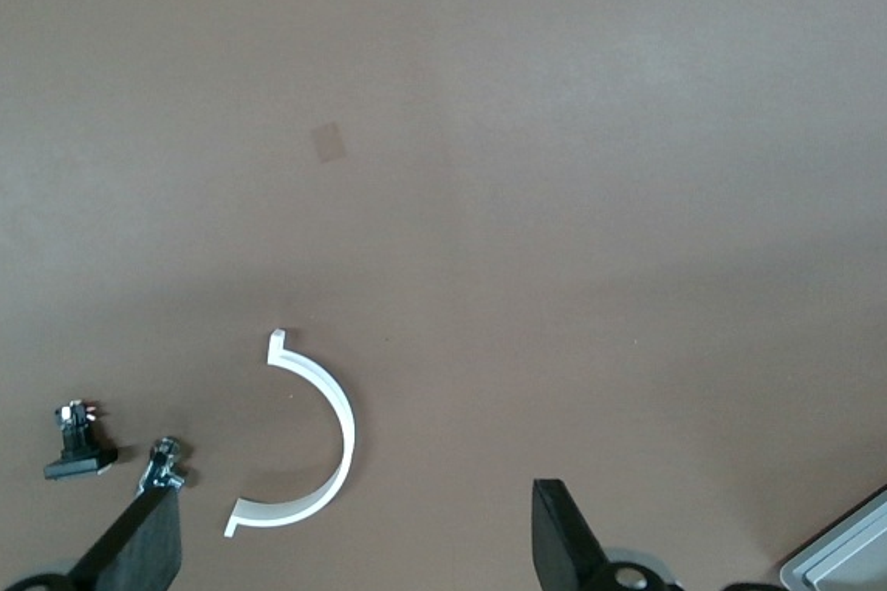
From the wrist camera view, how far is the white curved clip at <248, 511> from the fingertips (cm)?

Roughly 43.3 cm.

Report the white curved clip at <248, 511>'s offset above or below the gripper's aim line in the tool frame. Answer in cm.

Down by 19.2 cm.

